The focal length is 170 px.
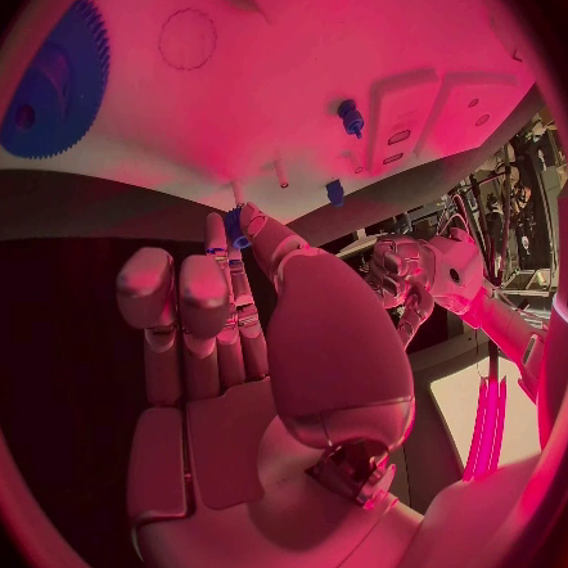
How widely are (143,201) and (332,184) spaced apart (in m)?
0.196

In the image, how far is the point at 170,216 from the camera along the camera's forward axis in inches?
5.72

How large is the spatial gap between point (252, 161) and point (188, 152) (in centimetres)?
5.0

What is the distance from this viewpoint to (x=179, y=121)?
0.211 ft

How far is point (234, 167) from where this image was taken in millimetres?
119

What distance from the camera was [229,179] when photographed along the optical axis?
0.130 metres

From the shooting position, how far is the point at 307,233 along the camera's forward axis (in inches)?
16.03

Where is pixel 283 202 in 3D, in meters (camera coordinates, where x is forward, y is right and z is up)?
(0.208, 0.000, 0.082)

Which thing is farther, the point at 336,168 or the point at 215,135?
the point at 336,168

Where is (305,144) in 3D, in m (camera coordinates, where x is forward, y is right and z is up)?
(0.120, 0.018, 0.088)

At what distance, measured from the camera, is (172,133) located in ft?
0.224

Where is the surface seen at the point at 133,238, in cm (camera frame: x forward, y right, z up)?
(14.6, -16.8, 4.0)

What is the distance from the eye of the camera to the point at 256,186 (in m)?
0.156

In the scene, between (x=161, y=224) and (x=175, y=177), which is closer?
(x=175, y=177)

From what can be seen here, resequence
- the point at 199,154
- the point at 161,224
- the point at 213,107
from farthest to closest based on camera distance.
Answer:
the point at 161,224, the point at 199,154, the point at 213,107

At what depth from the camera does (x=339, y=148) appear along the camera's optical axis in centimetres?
13.4

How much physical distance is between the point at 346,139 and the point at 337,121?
0.083 feet

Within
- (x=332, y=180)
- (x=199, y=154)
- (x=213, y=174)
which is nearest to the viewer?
(x=199, y=154)

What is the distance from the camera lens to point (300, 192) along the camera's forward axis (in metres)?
0.195

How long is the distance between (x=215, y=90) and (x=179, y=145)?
0.036 metres

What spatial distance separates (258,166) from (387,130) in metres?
0.111

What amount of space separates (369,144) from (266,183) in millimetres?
104
